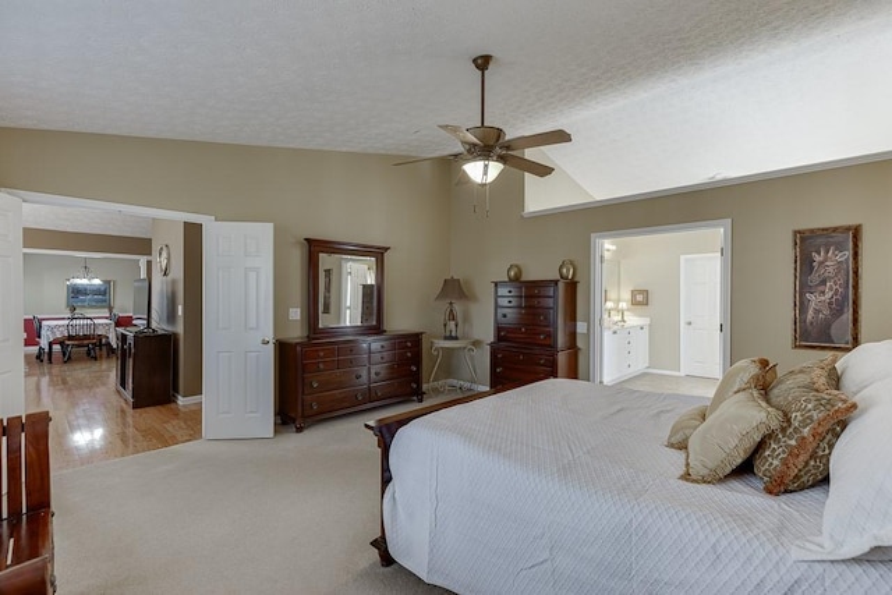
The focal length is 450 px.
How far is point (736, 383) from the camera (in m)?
1.938
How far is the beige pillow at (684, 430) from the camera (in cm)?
188.9
